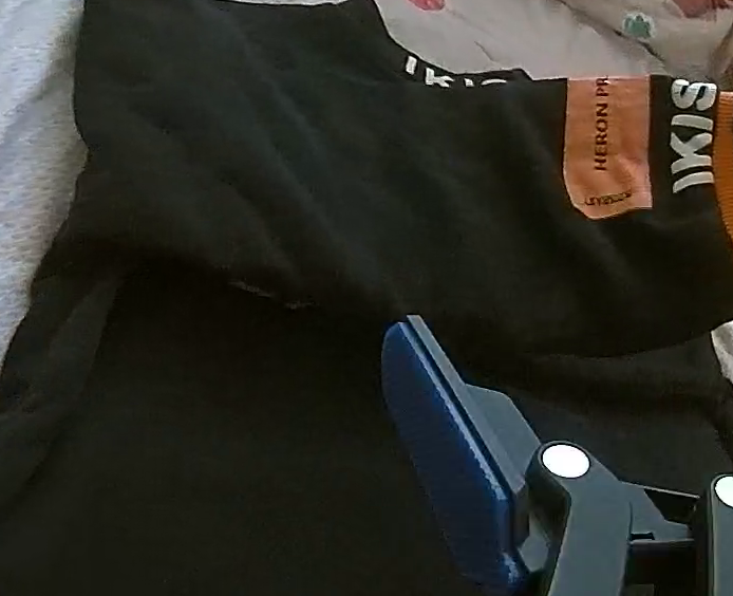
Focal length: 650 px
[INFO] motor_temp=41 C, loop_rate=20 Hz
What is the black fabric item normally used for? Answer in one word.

Wearing

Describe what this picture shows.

A black garment with white lettering and an orange patch lies on pale fabric, with a blue and dark grey gripper finger in front of it.

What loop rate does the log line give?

20 Hz

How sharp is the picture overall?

Slightly soft and grainy

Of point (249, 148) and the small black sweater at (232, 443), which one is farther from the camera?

point (249, 148)

